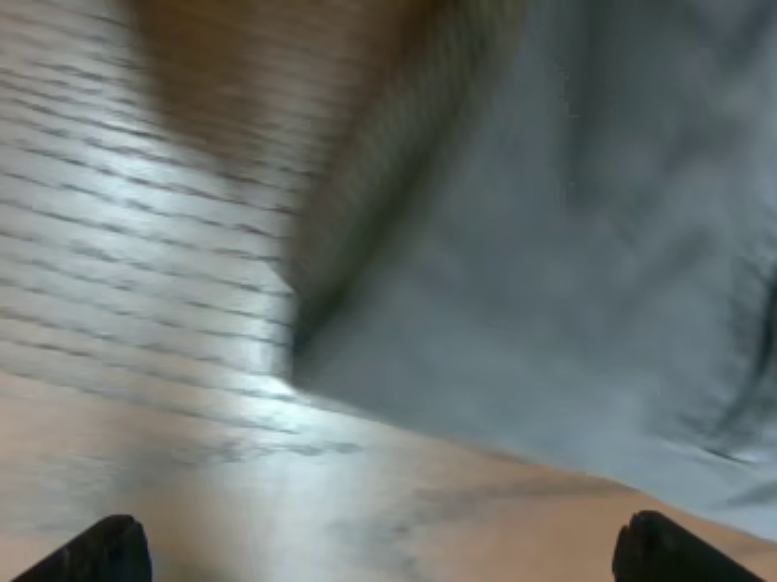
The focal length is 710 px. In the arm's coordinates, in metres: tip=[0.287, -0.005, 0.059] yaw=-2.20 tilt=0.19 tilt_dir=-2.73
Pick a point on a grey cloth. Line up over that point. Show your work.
Grey cloth: pixel (715, 287)
Spot straight below the gripper: (328, 283)
Error right in the image: about 0.094 m
Error up in the image: about -0.007 m
Image right, in the arm's axes = (cos(yaw), sin(yaw)) = (cos(-2.20), sin(-2.20)) = (-0.589, -0.808)
Image up, in the arm's axes = (-sin(yaw), cos(yaw)) = (0.808, -0.589)
Move = error right * image right + error up * image up = 0.094 * (-0.589, -0.808) + (-0.007) * (0.808, -0.589) = (-0.061, -0.072) m
Goal = tip + move = (0.287, -0.005) + (-0.061, -0.072) = (0.226, -0.077) m
Length of the move = sqrt((-0.061)^2 + (-0.072)^2) = 0.094 m
Already lined up (within 0.02 m)? 0.094 >= 0.02, so no
